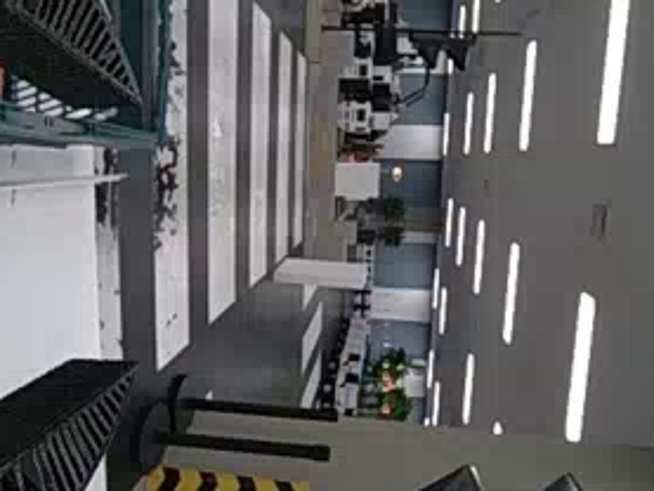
- Checking: how far is pixel (x=246, y=400) from my camera right now in feet?
- 14.1 ft
- Tell me the distance between the camera and pixel (x=319, y=204). Give it in feet.
- 24.1 ft
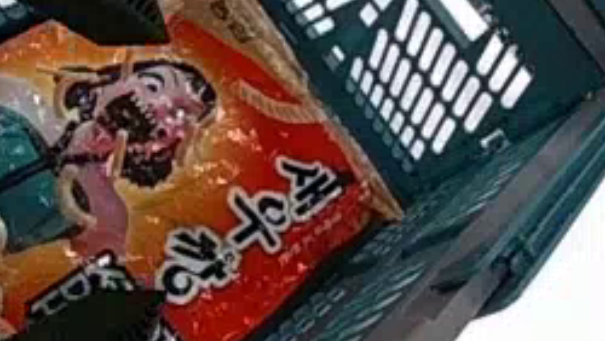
- Checking: how far is pixel (x=603, y=235) from my camera right now in feet?
- 1.2 ft
- Tell me the distance between the camera and pixel (x=596, y=206). Give it in feet.
- 1.2 ft
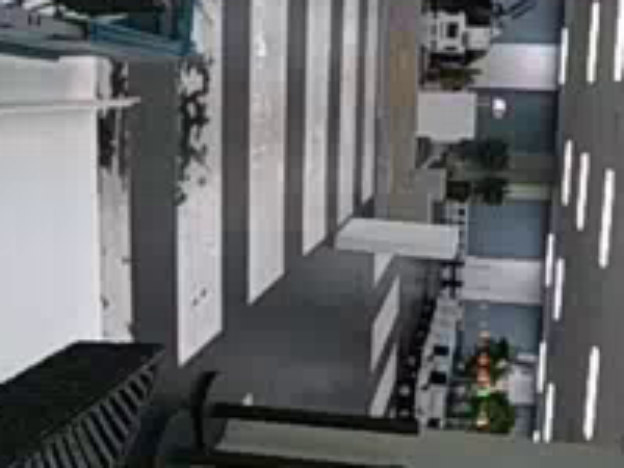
- Checking: how far is pixel (x=594, y=148) from my camera right now in feet?
- 30.7 ft
- Tell me the distance between the camera and pixel (x=338, y=244). Give it in feet.
- 17.0 ft
